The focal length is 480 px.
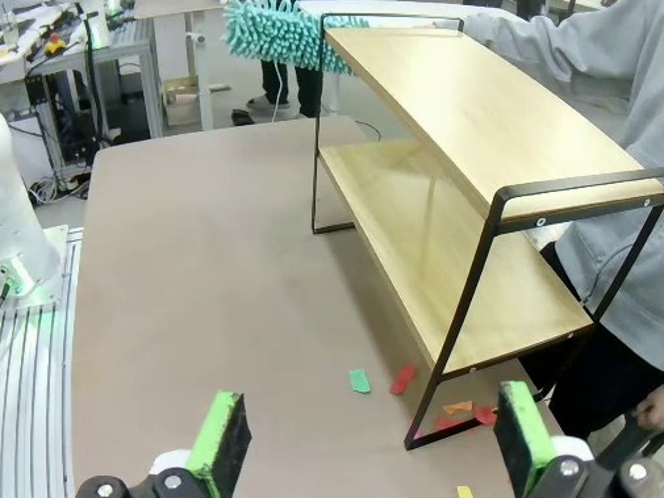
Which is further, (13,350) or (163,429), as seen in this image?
(13,350)

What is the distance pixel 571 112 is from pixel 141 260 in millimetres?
648

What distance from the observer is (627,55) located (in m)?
0.574

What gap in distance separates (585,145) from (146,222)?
69.4 cm

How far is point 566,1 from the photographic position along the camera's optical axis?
304.0 centimetres

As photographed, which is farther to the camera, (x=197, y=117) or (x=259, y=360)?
(x=197, y=117)

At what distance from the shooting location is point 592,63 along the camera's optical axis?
0.630 metres

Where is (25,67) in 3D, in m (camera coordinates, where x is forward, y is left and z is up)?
(1.799, 1.449, 0.859)

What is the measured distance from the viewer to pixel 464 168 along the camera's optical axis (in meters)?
0.330

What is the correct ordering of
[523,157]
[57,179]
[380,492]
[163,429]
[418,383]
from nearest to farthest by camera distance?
[523,157] → [380,492] → [163,429] → [418,383] → [57,179]

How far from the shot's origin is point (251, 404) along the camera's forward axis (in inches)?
21.92

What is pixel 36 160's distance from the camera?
2137mm

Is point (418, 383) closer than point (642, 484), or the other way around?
point (642, 484)

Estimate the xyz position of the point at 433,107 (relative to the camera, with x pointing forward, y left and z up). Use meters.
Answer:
(0.406, -0.090, 0.127)

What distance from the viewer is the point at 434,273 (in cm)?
51.2

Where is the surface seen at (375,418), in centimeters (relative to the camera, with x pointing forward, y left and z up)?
(54.9, -5.2, -20.6)

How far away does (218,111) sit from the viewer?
3023mm

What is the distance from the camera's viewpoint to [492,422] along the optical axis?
542 mm

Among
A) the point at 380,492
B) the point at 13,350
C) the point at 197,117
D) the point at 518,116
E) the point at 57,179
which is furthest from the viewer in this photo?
the point at 197,117

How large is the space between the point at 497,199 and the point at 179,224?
24.86 inches

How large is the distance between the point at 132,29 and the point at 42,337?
1930mm

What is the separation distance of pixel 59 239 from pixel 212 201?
404 mm

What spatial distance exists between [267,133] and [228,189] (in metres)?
0.221
